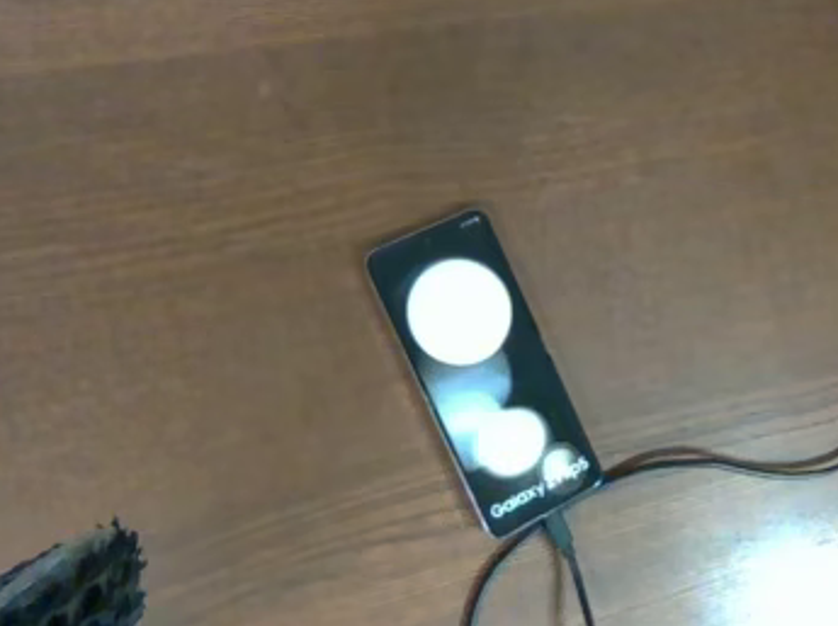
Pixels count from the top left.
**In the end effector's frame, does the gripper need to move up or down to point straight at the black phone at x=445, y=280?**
down

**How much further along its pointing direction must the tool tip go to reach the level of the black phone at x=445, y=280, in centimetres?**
30.9 cm

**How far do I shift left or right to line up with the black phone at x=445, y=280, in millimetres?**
left 38 mm

